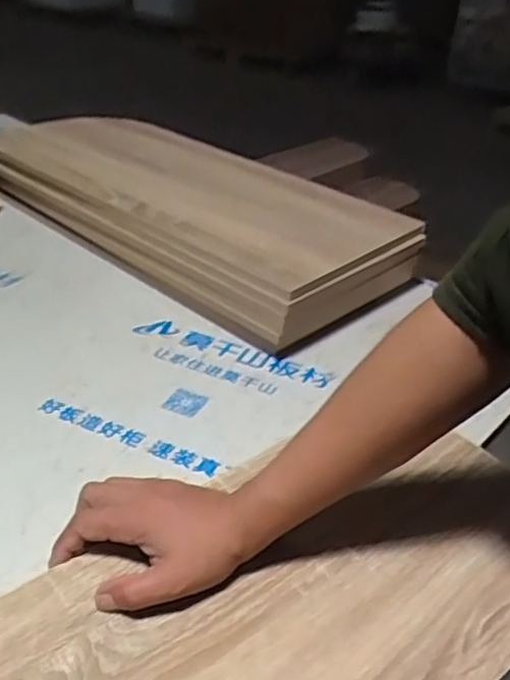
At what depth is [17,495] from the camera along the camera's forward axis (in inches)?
19.70

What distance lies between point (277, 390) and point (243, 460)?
104 millimetres

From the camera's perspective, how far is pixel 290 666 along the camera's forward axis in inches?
15.25

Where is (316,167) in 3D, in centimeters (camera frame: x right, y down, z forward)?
(21.9, -62.2, 245.2)

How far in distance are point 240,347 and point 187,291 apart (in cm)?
9.1

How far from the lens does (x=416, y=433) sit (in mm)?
393

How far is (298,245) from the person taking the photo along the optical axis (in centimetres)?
71.4

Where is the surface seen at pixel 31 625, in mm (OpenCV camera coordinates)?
(-142, 181, 397)

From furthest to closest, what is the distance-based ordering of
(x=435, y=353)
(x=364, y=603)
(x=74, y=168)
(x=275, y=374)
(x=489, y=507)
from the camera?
(x=74, y=168) → (x=275, y=374) → (x=489, y=507) → (x=364, y=603) → (x=435, y=353)

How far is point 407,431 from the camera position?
1.279ft

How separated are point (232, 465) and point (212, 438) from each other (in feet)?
0.138

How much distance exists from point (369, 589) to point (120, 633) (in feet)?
0.549

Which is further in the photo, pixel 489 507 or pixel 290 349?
pixel 290 349

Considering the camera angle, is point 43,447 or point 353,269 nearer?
point 43,447

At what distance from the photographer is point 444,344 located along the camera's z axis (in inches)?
14.50

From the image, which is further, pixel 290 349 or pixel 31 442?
pixel 290 349

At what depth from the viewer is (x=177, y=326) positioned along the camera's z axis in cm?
72.5

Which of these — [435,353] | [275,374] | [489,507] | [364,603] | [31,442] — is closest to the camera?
[435,353]

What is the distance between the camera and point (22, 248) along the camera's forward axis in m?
0.858

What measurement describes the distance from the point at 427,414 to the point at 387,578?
0.136 meters

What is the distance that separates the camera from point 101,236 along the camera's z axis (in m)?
0.807

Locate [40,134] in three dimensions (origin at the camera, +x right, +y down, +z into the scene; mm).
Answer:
(-320, -304, 987)

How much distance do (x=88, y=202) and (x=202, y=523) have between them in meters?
0.514
